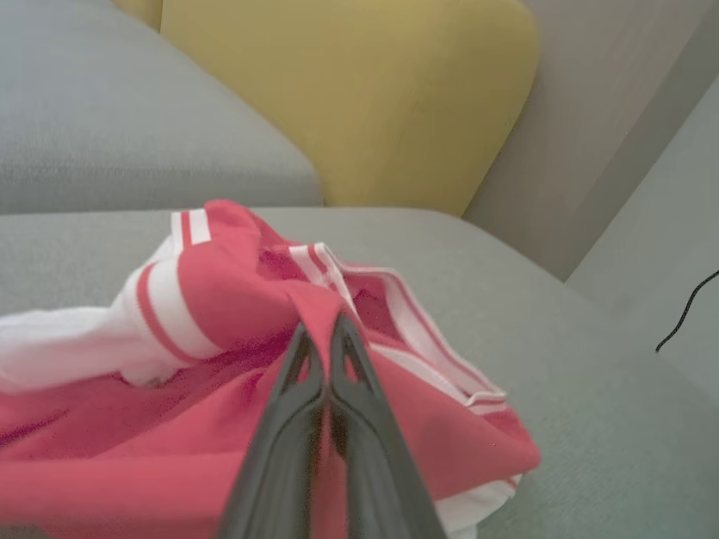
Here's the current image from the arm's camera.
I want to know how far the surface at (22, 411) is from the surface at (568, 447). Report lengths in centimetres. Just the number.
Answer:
32.5
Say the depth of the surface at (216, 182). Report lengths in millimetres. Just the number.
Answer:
586
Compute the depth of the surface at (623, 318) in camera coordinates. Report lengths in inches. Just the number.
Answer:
38.7
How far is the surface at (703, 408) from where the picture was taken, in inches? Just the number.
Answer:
17.7
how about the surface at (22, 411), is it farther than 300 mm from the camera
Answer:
No
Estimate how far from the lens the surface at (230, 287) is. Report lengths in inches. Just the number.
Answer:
4.4
